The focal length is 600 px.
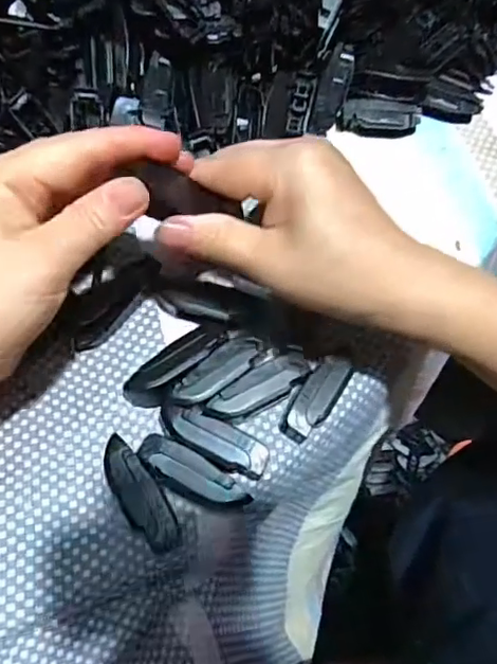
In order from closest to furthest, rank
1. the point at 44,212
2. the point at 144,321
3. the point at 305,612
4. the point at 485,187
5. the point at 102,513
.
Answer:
the point at 44,212
the point at 102,513
the point at 144,321
the point at 485,187
the point at 305,612

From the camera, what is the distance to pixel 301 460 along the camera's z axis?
11.78 inches

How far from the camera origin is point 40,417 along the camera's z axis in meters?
0.30

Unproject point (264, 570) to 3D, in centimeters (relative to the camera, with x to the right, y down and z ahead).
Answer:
(1.1, 15.4, 40.0)

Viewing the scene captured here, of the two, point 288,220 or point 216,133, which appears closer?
point 288,220

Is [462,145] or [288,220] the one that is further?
[462,145]

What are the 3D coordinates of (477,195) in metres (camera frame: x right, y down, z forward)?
(0.137, -0.082, 0.357)

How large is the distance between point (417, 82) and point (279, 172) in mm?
185

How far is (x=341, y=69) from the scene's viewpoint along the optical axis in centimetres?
35.4

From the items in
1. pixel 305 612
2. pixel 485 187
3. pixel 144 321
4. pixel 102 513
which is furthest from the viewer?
pixel 305 612

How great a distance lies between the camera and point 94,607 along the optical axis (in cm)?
29.7

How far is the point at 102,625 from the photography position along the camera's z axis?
0.29 m

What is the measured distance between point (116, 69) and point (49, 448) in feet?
0.68

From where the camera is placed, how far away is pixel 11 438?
11.64 inches

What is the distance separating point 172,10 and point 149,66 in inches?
1.31

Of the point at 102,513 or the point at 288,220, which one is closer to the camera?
the point at 288,220

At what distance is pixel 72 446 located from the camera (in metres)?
0.29

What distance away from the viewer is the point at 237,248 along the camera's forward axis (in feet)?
0.82

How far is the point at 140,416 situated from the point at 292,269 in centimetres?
11.3

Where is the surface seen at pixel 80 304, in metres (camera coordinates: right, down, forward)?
(-0.089, -0.015, 0.321)

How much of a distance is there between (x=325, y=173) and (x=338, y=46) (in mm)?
162

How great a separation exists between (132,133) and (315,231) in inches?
3.24

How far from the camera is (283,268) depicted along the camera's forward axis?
0.800 ft
